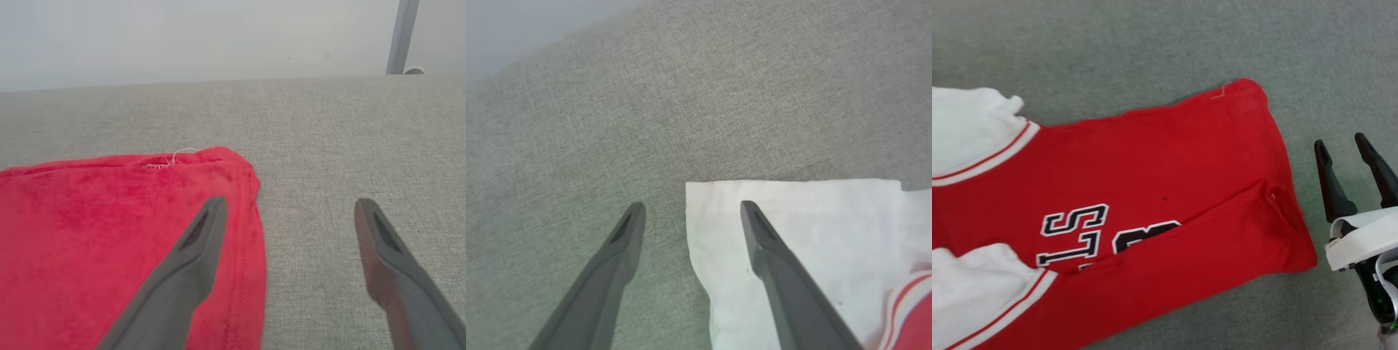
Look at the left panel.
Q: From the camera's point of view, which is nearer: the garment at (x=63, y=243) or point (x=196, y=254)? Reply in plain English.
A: The nearer to the camera, of the garment at (x=63, y=243) and point (x=196, y=254), is point (x=196, y=254).
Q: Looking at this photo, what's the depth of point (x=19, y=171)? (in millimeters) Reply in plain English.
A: The camera sees point (x=19, y=171) at a depth of 270 mm.
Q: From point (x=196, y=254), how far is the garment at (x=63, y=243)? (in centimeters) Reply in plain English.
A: From point (x=196, y=254) to the garment at (x=63, y=243) it is 17 cm.
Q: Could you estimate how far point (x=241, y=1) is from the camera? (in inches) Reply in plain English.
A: From the lens, point (x=241, y=1) is about 18 in away.
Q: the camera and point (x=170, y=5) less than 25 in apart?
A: yes
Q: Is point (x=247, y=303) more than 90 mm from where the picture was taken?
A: yes
